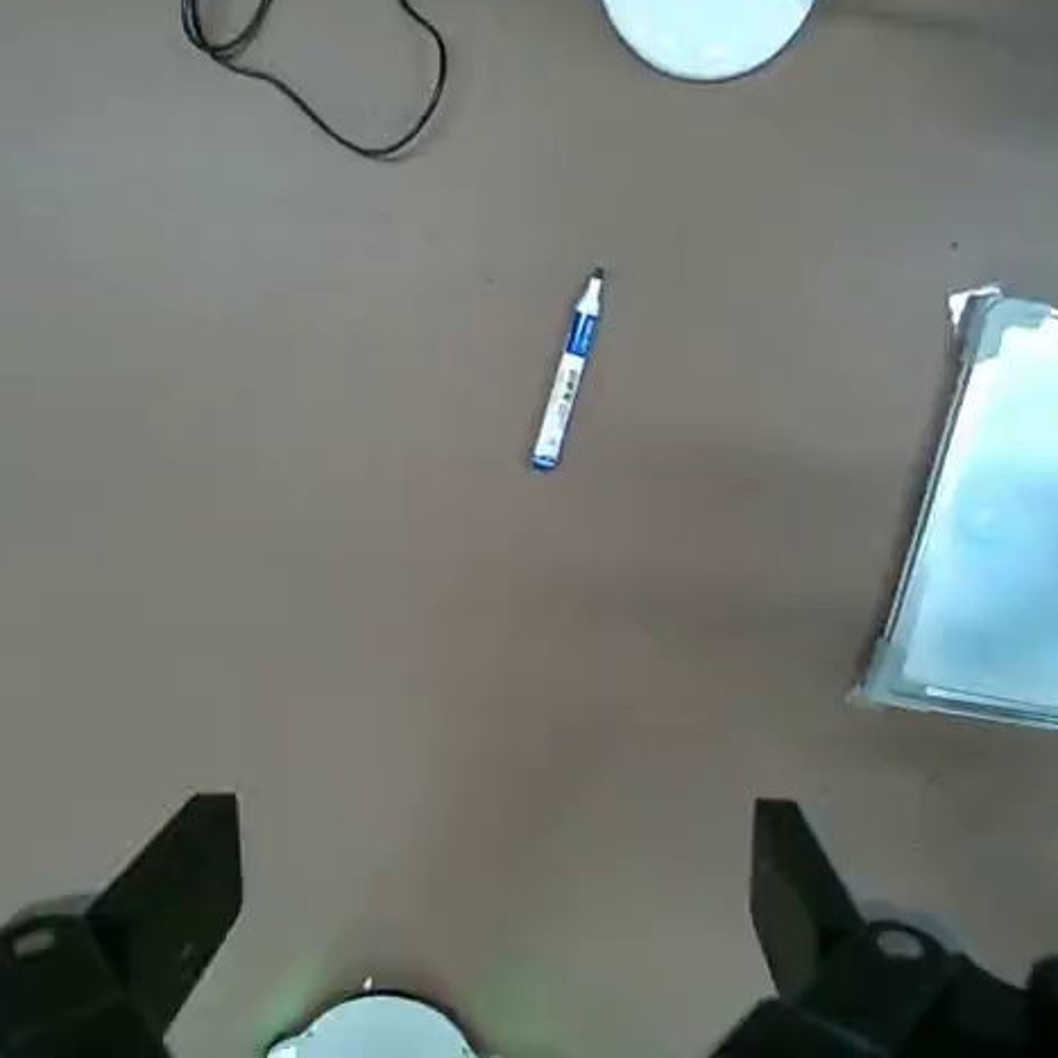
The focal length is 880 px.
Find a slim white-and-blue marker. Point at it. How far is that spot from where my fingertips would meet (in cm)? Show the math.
Where the fingertips would meet: at (501, 812), depth ≈ 15.6 cm
Slim white-and-blue marker: at (585, 311), depth ≈ 57.6 cm
Ahead = object depth − fingertip depth = 57.6 − 15.6 = 42.0 cm
Right of the fingertips ≈ 3.3 cm
Down from the fingertips ≈ -19.2 cm
Straight-line distance = √(ahead² + right² + down²) = √(42.0² + 3.3² + (-19.2)²) = 46.3 cm
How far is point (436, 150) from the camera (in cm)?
55.9
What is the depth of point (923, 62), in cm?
55.7
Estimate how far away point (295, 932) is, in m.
0.680
